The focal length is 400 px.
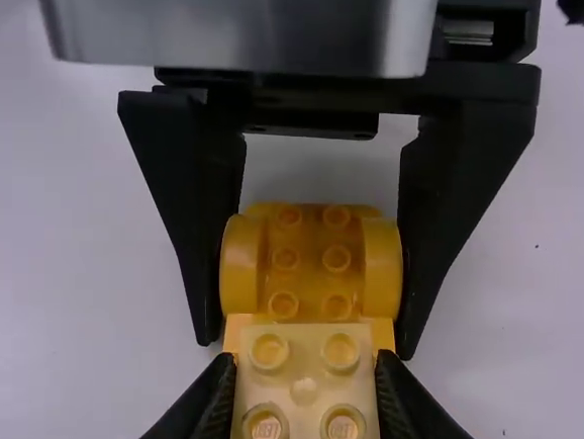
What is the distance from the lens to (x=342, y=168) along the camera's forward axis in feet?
0.604

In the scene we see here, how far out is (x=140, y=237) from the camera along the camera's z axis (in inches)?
6.53

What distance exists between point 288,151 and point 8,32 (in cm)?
21.1

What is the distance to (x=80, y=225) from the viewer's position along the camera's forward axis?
17.1cm

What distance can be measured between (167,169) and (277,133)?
5.4 centimetres

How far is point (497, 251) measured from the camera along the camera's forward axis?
155mm

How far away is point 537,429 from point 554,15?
259 millimetres

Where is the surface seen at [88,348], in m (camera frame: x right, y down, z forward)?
(-0.071, 0.045, 0.139)

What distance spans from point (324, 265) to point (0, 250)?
0.450 feet

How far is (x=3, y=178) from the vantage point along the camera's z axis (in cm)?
18.8

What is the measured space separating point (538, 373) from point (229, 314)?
104 mm

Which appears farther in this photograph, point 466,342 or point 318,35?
point 466,342

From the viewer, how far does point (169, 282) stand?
15.3cm

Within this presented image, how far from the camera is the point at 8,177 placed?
0.188 metres

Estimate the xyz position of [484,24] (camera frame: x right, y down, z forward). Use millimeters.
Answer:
(49, -49, 99)

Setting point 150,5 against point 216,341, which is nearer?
point 150,5

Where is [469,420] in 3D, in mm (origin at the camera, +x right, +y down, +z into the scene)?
(56, 63, 121)

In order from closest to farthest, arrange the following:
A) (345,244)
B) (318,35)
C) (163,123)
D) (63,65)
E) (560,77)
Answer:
(318,35) → (163,123) → (345,244) → (560,77) → (63,65)

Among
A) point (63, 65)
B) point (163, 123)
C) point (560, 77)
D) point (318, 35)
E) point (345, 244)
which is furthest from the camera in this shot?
point (63, 65)

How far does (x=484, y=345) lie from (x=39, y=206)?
0.623ft

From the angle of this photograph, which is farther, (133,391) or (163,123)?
(133,391)

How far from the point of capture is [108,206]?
0.577 feet

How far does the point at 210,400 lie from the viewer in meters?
0.070
